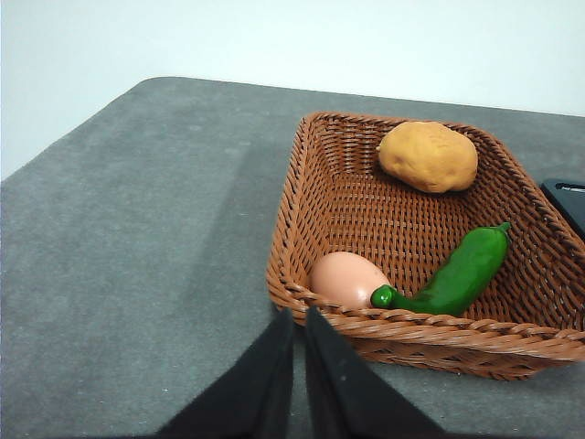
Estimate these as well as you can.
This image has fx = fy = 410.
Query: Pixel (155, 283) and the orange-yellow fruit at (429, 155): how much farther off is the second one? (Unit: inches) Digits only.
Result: 3.1
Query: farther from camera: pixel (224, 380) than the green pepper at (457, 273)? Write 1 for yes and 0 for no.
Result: 0
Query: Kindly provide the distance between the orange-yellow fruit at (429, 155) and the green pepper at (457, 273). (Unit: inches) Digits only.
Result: 5.3
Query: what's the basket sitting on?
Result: It's on a dark grey, flat tabletop.
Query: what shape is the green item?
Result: long and tapered
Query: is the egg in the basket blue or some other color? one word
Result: Pink
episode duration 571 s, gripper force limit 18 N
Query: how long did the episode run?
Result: The episode ran for 571 s.
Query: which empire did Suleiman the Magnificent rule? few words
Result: the Ottoman Empire
